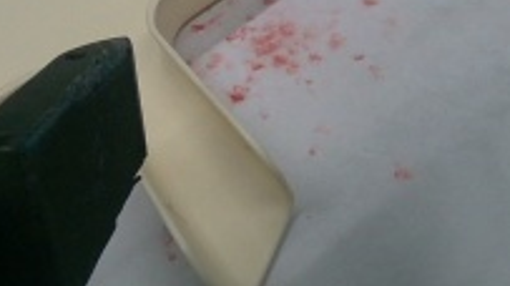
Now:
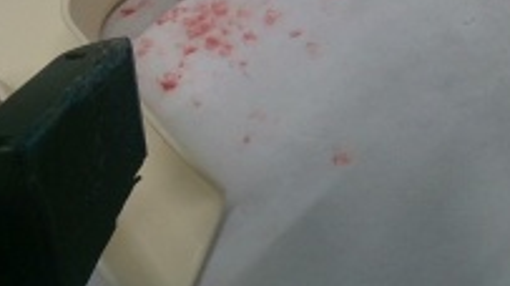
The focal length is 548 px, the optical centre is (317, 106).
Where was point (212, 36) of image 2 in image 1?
[279, 55]
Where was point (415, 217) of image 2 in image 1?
[472, 232]
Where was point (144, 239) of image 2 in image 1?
[212, 239]
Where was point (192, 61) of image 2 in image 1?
[259, 77]
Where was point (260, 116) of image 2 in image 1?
[324, 131]
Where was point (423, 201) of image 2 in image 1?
[480, 218]
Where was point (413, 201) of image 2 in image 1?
[470, 218]
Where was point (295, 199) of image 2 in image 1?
[357, 209]
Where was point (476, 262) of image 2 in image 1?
out of view
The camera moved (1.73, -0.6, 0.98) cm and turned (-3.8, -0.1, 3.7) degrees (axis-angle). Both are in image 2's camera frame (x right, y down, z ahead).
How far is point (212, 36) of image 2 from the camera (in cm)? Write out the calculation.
Same point in image 1: (279, 55)
Lens distortion: small
Corrected for the turn = (279, 55) rotated by (3.8, 0.1, -3.7) degrees = (275, 21)
Disparity in x = 275 - 212 = 63 px
Pixels from centre = 275 - 317 = -42 px
Depth = (focal length × move right - pixels from centre × move ahead) / disparity = (548 × 1.73 - (-42) × 0.98) / 63 = (948.04 - (-41.16)) / 63 = 989.2 / 63 = 15.7 cm
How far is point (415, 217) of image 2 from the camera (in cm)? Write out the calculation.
Same point in image 1: (472, 232)
Lens distortion: small
Corrected for the turn = (472, 232) rotated by (3.8, 0.1, -3.7) degrees = (478, 184)
Disparity in x = 478 - 415 = 63 px
Pixels from centre = 478 - 317 = 161 px
Depth = (focal length × move right - pixels from centre × move ahead) / disparity = (548 × 1.73 - 161 × 0.98) / 63 = (948.04 - 157.78) / 63 = 790.26 / 63 = 12.5 cm
